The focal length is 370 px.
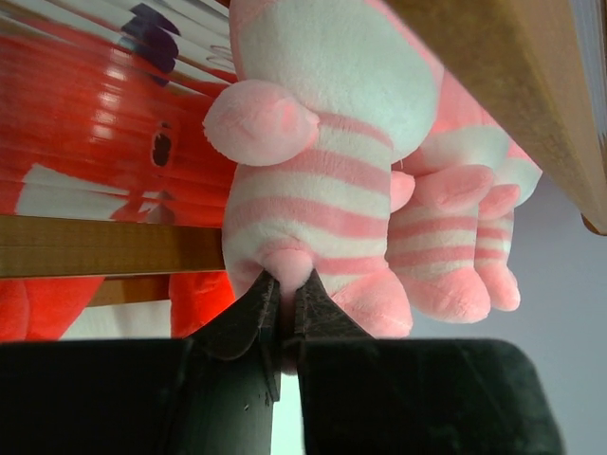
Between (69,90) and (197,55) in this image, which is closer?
(69,90)

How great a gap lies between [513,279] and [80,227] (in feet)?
1.040

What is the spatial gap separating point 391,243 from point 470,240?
0.157ft

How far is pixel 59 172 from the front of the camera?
0.480 ft

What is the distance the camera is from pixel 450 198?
0.664 feet

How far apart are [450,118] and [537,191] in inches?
11.09

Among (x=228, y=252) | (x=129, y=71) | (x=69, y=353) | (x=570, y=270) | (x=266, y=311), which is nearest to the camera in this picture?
(x=69, y=353)

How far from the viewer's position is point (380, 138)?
0.146 metres

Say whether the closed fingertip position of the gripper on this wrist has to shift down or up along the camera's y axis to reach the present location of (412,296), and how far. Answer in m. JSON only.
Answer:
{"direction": "down", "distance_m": 0.023}

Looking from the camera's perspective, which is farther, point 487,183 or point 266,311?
point 487,183

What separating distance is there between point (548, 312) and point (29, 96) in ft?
1.680

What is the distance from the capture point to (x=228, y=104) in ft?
0.399

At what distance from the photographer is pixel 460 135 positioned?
0.205m

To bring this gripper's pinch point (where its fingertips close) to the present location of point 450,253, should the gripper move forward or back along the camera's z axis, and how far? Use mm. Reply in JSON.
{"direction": "forward", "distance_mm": 68}

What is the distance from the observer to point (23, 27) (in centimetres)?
14.5

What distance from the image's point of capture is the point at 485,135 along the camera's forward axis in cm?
21.1

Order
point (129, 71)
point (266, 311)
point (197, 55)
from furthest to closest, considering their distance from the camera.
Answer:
1. point (197, 55)
2. point (129, 71)
3. point (266, 311)

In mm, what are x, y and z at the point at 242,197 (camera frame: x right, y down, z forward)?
(-24, -13, 139)

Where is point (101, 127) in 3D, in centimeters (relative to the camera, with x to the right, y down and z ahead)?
(-8.8, -4.6, 15.9)

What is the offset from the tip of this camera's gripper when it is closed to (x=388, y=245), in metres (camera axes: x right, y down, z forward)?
(0.059, -0.008, 0.089)

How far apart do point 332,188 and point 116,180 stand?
0.329ft

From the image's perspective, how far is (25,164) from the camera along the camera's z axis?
0.449 ft

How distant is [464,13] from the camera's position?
37 millimetres

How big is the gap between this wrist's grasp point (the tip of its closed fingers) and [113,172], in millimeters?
92

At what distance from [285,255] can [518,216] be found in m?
0.401

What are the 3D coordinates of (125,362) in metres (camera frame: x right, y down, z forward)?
(-0.020, 0.014, 0.041)

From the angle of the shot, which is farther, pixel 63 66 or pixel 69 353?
pixel 63 66
